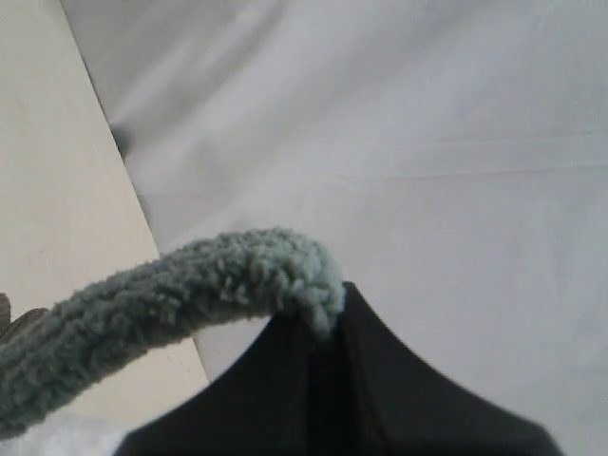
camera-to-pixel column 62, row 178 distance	509 millimetres
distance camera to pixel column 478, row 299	427 millimetres
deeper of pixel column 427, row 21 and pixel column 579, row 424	pixel column 427, row 21
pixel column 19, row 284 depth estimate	400 millimetres
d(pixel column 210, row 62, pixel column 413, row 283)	348 millimetres
